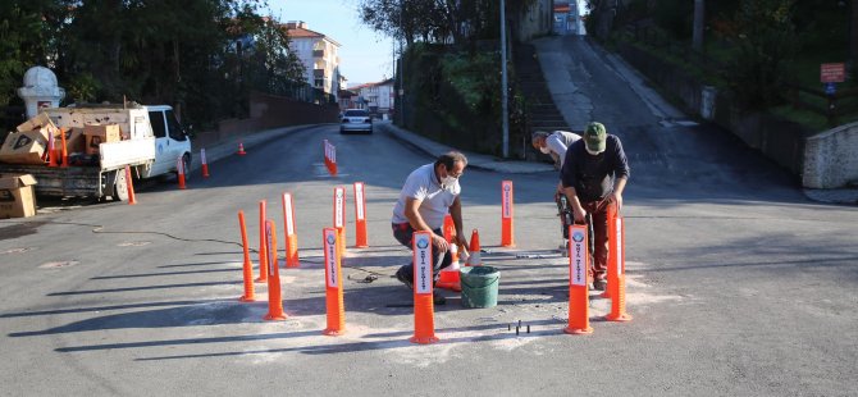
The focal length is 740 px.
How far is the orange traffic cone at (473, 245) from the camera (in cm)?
776.6
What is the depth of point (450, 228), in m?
8.438
